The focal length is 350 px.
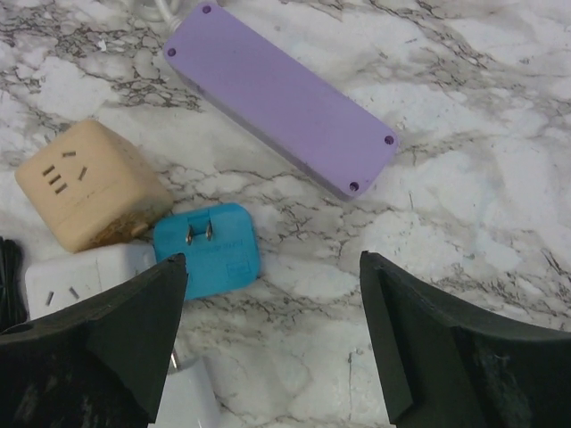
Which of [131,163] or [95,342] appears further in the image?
[131,163]

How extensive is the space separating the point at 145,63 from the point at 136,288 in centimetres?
20.8

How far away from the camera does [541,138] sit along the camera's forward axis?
0.243 m

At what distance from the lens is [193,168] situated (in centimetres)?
24.7

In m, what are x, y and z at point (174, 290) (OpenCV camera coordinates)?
(-0.043, 0.028, 0.131)

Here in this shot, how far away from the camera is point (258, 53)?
8.75 inches

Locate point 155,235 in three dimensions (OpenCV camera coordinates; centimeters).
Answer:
(-8.6, 1.3, 22.6)

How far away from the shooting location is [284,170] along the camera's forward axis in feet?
0.805

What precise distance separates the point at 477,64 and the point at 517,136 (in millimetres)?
59

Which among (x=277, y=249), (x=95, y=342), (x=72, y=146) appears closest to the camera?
(x=95, y=342)

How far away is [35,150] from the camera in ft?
0.824

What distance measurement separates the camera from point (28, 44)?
0.258 metres

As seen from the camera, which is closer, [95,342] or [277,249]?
[95,342]

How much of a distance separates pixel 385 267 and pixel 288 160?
13.2cm

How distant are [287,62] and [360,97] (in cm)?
6.0

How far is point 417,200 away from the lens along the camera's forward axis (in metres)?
0.241

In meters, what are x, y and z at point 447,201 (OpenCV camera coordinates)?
(0.110, -0.011, 0.241)

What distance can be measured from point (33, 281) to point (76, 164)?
2.64 inches

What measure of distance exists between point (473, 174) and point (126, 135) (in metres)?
0.247

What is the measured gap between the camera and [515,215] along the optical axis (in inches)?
9.41

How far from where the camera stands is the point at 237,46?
0.732ft

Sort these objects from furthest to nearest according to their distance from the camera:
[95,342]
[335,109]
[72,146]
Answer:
[335,109] → [72,146] → [95,342]

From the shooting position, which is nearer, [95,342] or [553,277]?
[95,342]
